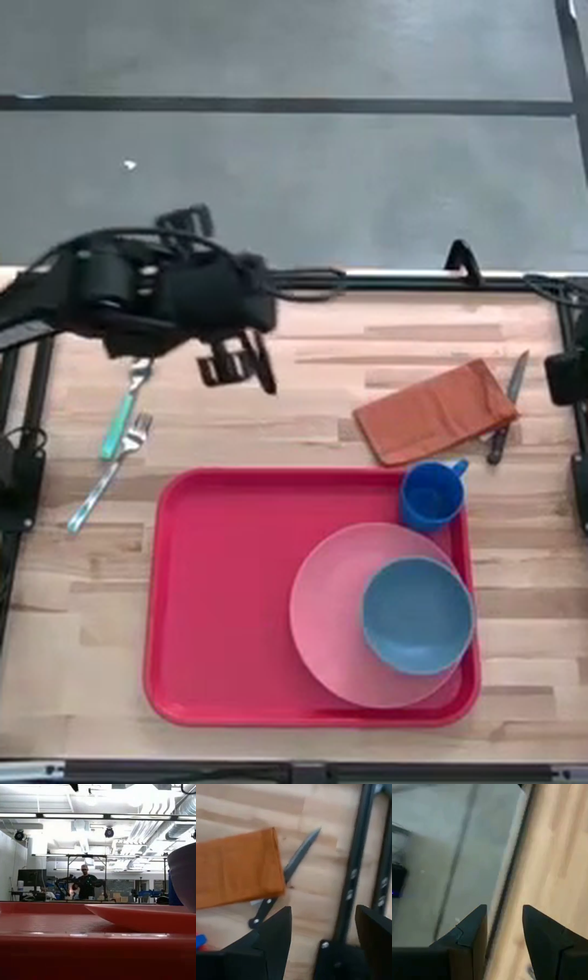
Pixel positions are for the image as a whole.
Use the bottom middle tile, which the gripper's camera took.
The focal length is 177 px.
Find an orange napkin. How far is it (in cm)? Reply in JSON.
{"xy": [216, 870], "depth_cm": 30.6}
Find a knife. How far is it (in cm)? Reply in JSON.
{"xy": [287, 877], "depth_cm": 31.3}
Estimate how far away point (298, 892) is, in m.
0.312
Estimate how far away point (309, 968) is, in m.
0.302
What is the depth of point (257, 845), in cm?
30.9
